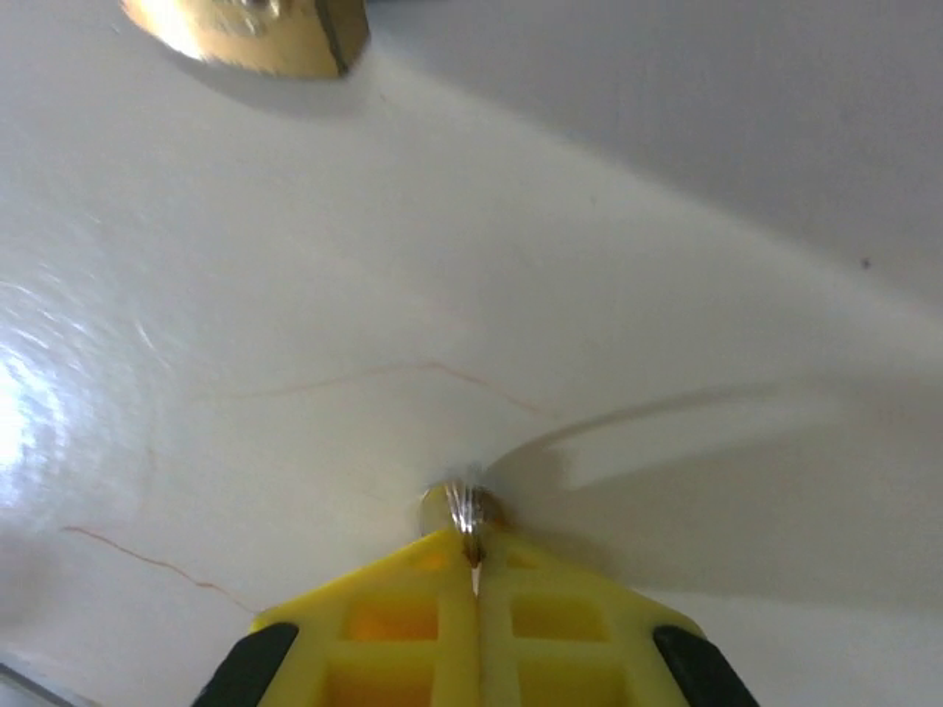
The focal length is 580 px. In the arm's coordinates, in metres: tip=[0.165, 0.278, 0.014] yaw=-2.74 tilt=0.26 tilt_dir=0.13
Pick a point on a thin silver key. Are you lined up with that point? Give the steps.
Thin silver key: pixel (469, 508)
Going straight down, the gripper lands at: (481, 547)
Error right in the image ≈ -0.002 m
Error up in the image ≈ 0.008 m
Image right, in the arm's axes = (cos(yaw), sin(yaw)) = (cos(-2.74), sin(-2.74)) = (-0.920, -0.391)
Image up, in the arm's axes = (-sin(yaw), cos(yaw)) = (0.391, -0.920)
Move = error right · image right + error up · image up = -0.002 · (-0.920, -0.391) + 0.008 · (0.391, -0.920) = (0.005, -0.007) m
Goal = tip + move = (0.165, 0.278) + (0.005, -0.007) = (0.170, 0.271) m
Distance to move = √(0.005² + (-0.007)²) = 0.009 m
Lined up (within 0.02 m)? 0.009 < 0.02, so yes
